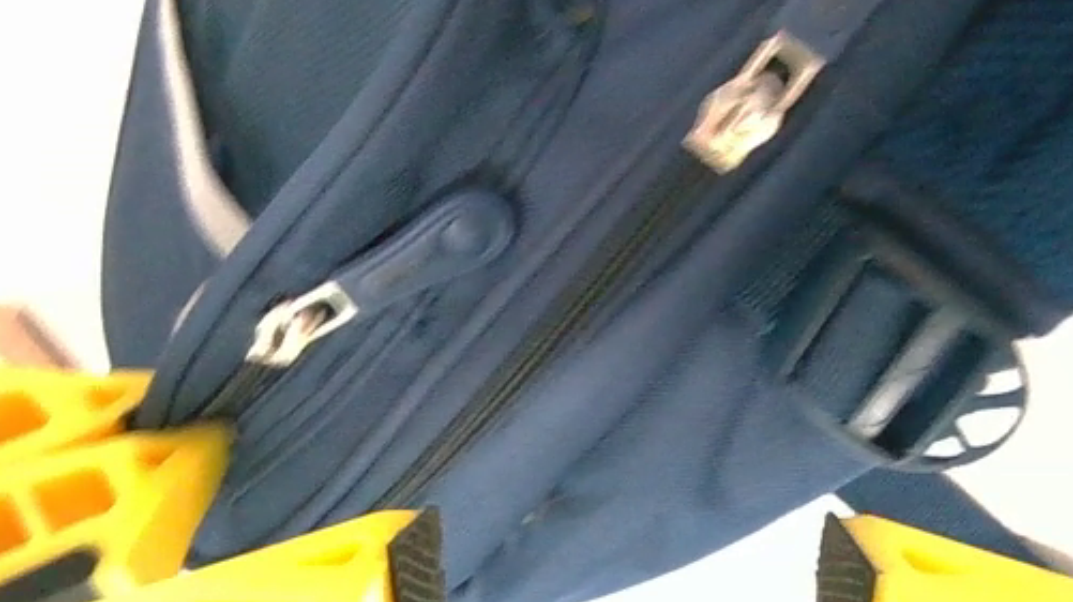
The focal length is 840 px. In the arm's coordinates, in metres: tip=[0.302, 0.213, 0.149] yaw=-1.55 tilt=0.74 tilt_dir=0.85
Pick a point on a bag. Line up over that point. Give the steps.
Bag: pixel (596, 236)
Going straight down, the gripper lands at: (831, 451)
Gap right in the picture ≈ -0.032 m
Gap up in the picture ≈ 0.037 m
Picture right, in the arm's axes = (cos(yaw), sin(yaw)) = (cos(-1.55), sin(-1.55)) = (0.021, -1.000)
Picture up, in the arm's axes = (-sin(yaw), cos(yaw)) = (1.000, 0.021)
Move = gap right × picture right + gap up × picture up = -0.032 × (0.021, -1.000) + 0.037 × (1.000, 0.021) = (0.036, 0.033) m
New position = tip + move = (0.302, 0.213) + (0.036, 0.033) = (0.338, 0.246) m
Length of the move = √(0.036² + 0.033²) = 0.049 m
Lined up already (within 0.02 m)? 0.049 ≥ 0.02, so no
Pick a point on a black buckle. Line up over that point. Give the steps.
Black buckle: pixel (934, 369)
Going straight down, the gripper lands at: (831, 451)
Gap right in the picture ≈ 0.016 m
Gap up in the picture ≈ 0.015 m
Picture right, in the arm's axes = (cos(yaw), sin(yaw)) = (cos(-1.55), sin(-1.55)) = (0.021, -1.000)
Picture up, in the arm's axes = (-sin(yaw), cos(yaw)) = (1.000, 0.021)
Move = gap right × picture right + gap up × picture up = 0.016 × (0.021, -1.000) + 0.015 × (1.000, 0.021) = (0.015, -0.016) m
New position = tip + move = (0.302, 0.213) + (0.015, -0.016) = (0.317, 0.197) m
Length of the move = √(0.015² + (-0.016)²) = 0.022 m
Lined up already (within 0.02 m)? 0.022 ≥ 0.02, so no
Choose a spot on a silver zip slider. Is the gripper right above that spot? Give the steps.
Silver zip slider: pixel (744, 112)
Going straight down, the gripper lands at: (831, 451)
Gap right in the picture ≈ -0.006 m
Gap up in the picture ≈ 0.055 m
Picture right, in the arm's axes = (cos(yaw), sin(yaw)) = (cos(-1.55), sin(-1.55)) = (0.021, -1.000)
Picture up, in the arm's axes = (-sin(yaw), cos(yaw)) = (1.000, 0.021)
Move = gap right × picture right + gap up × picture up = -0.006 × (0.021, -1.000) + 0.055 × (1.000, 0.021) = (0.055, 0.007) m
New position = tip + move = (0.302, 0.213) + (0.055, 0.007) = (0.357, 0.220) m
Length of the move = √(0.055² + 0.007²) = 0.055 m
Lined up (within 0.02 m)? 0.055 ≥ 0.02, so no
